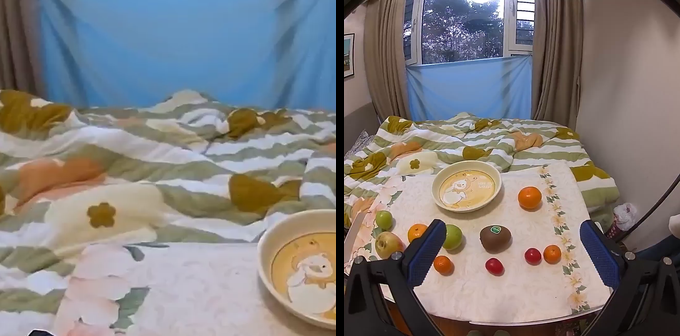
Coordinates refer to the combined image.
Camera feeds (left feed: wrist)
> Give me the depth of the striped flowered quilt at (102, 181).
The camera is 40.0 inches from the striped flowered quilt at (102, 181).
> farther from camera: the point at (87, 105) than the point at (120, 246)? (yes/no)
yes
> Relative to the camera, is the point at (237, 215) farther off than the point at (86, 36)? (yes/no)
no
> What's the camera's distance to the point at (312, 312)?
14.6 inches or so.
